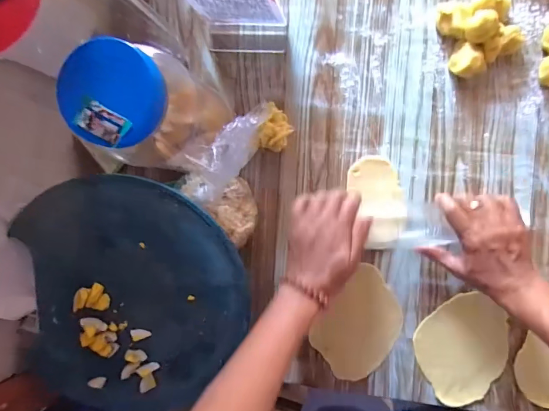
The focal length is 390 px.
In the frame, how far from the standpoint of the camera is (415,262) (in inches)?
19.58

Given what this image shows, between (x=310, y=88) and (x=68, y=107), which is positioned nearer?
(x=68, y=107)

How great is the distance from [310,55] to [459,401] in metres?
0.50

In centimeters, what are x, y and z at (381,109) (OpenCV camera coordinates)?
(14.1, -12.6, 50.2)

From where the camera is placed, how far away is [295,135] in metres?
0.53

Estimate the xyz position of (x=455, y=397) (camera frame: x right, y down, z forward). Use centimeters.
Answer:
(24.1, 25.5, 48.5)

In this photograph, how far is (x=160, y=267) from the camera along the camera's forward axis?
49.3 cm

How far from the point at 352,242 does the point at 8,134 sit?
16.44 inches

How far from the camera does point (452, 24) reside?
1.503 feet

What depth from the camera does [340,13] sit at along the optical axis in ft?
1.67

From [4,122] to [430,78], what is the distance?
51.2cm

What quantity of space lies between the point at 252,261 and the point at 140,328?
0.16 m

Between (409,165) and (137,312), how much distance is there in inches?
15.46

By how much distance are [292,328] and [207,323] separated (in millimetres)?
141

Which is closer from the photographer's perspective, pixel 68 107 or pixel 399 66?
pixel 68 107

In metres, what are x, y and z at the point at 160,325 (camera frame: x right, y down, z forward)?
(-0.139, 0.151, 0.496)

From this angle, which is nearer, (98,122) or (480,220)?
(98,122)

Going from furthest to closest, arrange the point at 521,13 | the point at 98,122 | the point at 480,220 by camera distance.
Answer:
the point at 521,13 → the point at 480,220 → the point at 98,122

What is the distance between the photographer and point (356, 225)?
1.440 feet

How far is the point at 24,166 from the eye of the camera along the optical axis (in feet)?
1.69

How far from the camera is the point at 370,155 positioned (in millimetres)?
501

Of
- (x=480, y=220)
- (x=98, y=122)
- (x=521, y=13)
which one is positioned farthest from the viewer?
(x=521, y=13)

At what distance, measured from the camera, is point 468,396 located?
0.48 meters
